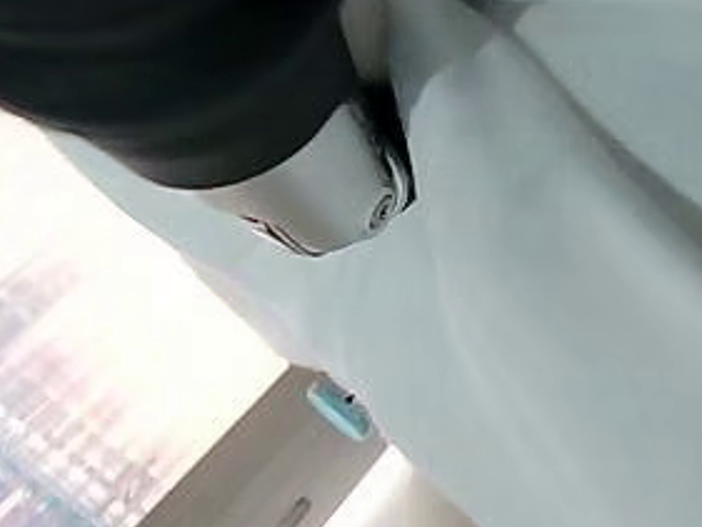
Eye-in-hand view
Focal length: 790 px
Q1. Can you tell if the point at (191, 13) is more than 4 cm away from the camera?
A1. yes

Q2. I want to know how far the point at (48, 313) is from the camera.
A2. 118.9 cm

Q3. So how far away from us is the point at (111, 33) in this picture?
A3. 7.6 cm

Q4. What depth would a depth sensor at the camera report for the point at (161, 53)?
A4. 7.9 cm

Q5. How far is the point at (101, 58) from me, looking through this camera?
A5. 7.8 cm

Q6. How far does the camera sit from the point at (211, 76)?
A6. 8.3 cm

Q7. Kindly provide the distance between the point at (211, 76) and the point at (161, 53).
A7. 0.6 cm

